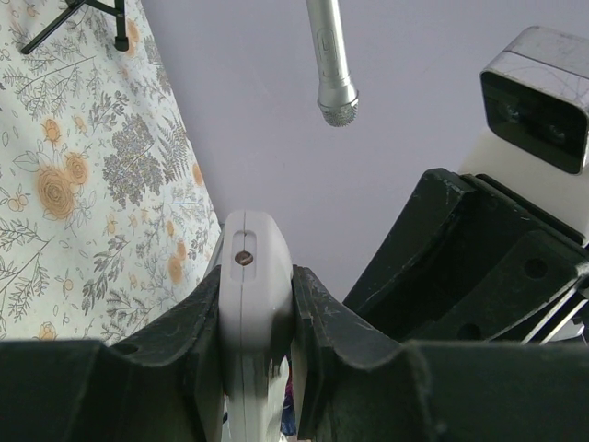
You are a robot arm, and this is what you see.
Q: Which one is more distant from the lens: the spot at pixel [282, 284] or the spot at pixel [1, 21]?
A: spot at pixel [1, 21]
Q: Of the spot at pixel [144, 37] and the spot at pixel [248, 199], is the latter farther from the camera? (yes/no)
A: yes
Q: Need to know the nearer one: the spot at pixel [225, 180] or the spot at pixel [307, 28].
A: spot at pixel [307, 28]
Q: Can you measure the spot at pixel [248, 199] to the spot at pixel [1, 21]? (in m)
A: 0.490
Q: In this picture, how far from the camera is the spot at pixel [501, 416]? (in m)
A: 0.032
Q: Kindly provide the distance between the spot at pixel [307, 28] and the spot at pixel [282, 284]. (in m)
A: 0.602
